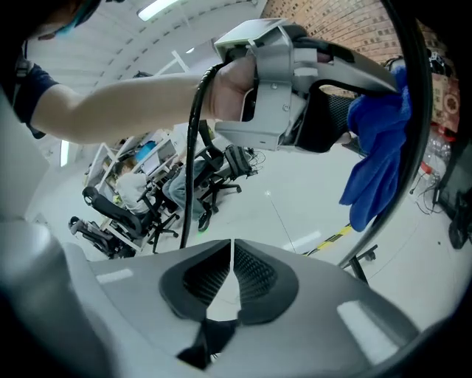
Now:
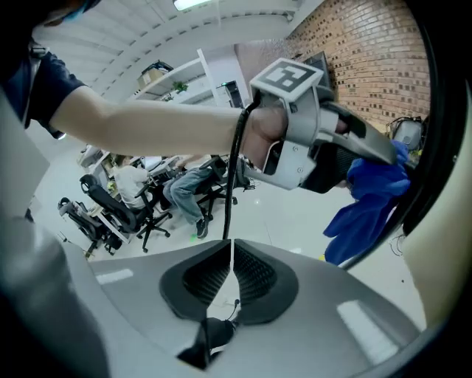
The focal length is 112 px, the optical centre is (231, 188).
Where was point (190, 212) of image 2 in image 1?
[193, 210]
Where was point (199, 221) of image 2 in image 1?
[202, 217]
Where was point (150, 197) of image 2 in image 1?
[153, 200]
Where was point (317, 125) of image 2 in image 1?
moved
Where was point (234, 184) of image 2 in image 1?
[236, 173]
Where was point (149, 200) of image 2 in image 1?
[152, 203]
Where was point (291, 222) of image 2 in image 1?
[301, 199]
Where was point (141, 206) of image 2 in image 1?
[145, 210]
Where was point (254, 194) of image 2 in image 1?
[258, 179]
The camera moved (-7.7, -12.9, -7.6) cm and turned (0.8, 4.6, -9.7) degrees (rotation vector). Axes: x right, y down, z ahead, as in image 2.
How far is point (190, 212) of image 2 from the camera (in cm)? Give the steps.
Same point in image 1: (193, 210)
Lens distortion: small
Without the rotation = (193, 210) rotated by (-0.8, -4.6, 9.7) degrees = (179, 205)
Disparity in x = 179 - 190 = -11 px
Pixels from centre = 179 - 231 = -52 px
Depth = (focal length · move right - pixels from centre · move ahead) / disparity = (112 · (-7.7) - (-52) · (-7.6)) / (-11) = (-862.4 - 395.2) / (-11) = -1257.6 / (-11) = 114.3 cm
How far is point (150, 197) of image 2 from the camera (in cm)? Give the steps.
Same point in image 1: (153, 200)
Lens distortion: too large to triangulate
Depth ≈ 129.8 cm
